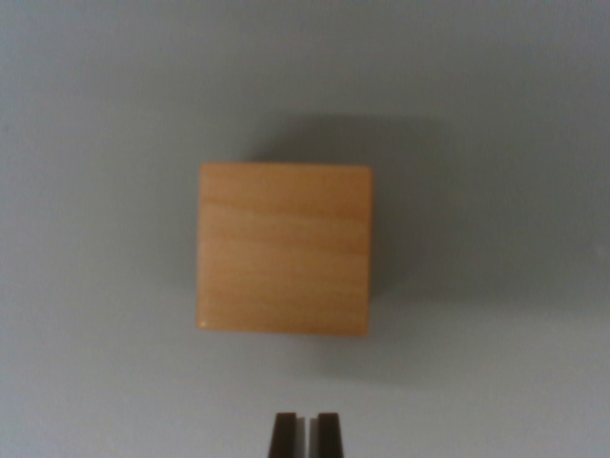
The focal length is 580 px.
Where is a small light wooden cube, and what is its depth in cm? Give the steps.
Position in the image: (284, 234)
Endpoints: (197, 245), (370, 251)
Span in pixels = √((370 - 197)² + (251 - 245)²) = 173 px
Physical span ≈ 4.4 cm
Distance = focal length × physical span / span in pixels = 580 × 4.4 / 173 = 14.8 cm
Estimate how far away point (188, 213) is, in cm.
19.1
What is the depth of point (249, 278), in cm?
14.9
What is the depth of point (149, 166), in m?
0.19
